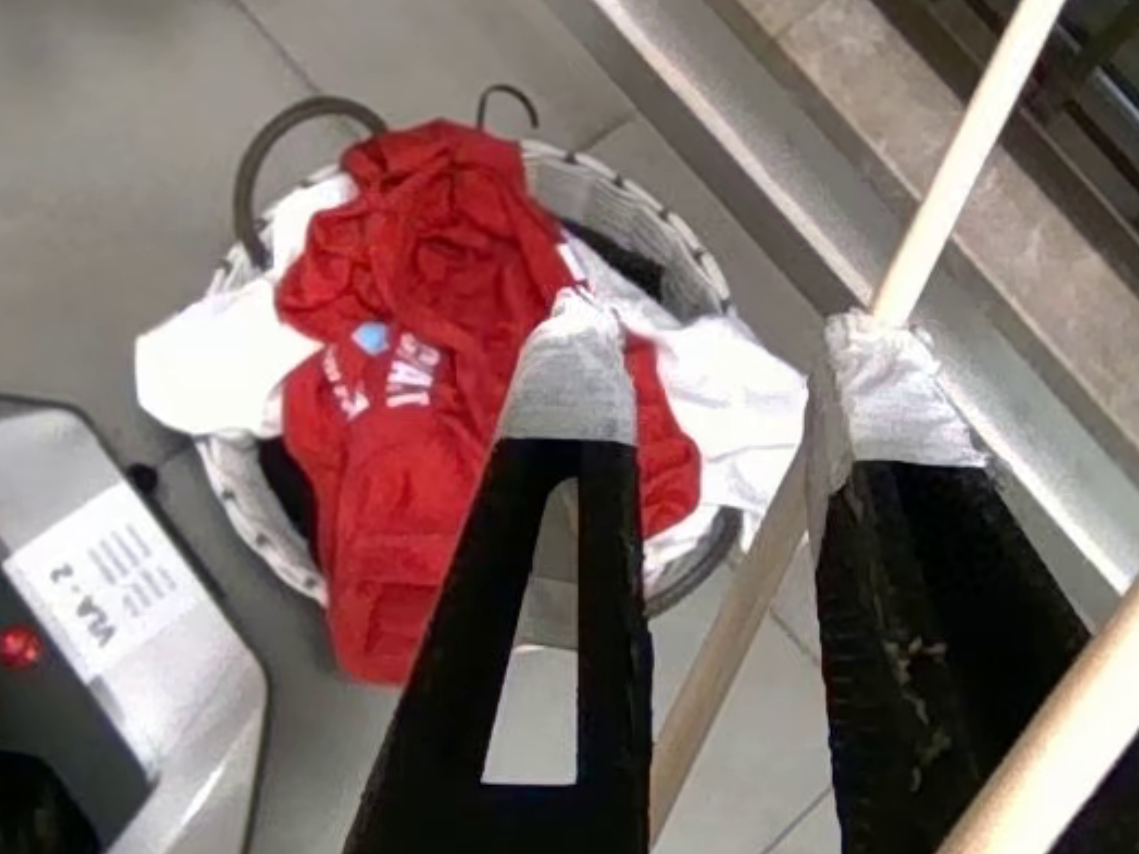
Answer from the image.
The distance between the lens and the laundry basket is 1.03 m.
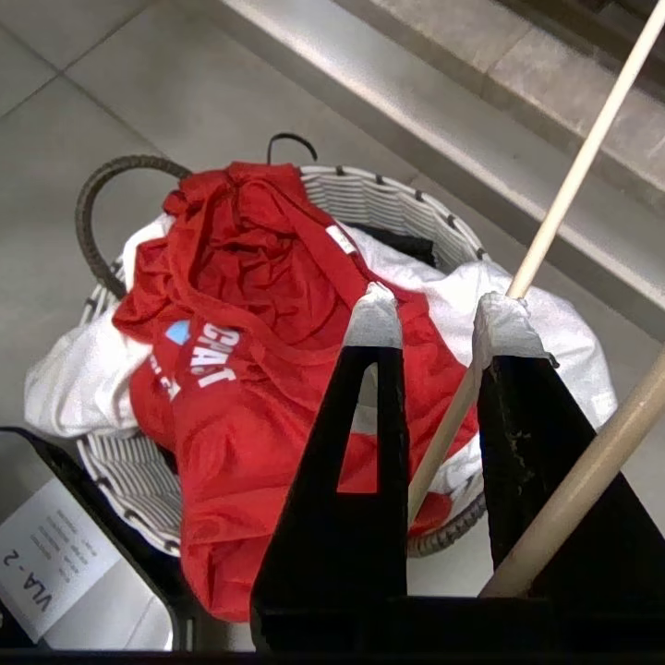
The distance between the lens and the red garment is 0.48 m.
